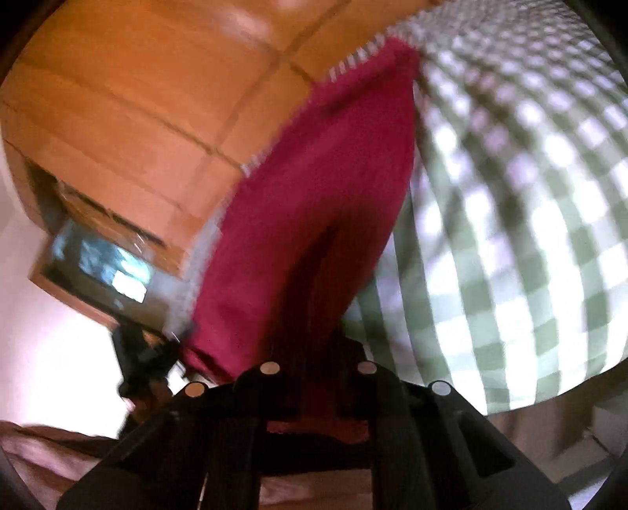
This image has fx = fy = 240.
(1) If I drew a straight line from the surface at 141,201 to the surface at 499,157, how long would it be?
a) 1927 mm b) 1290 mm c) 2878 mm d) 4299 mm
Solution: b
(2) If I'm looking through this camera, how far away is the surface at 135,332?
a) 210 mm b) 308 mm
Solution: b
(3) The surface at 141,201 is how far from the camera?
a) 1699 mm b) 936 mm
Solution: b
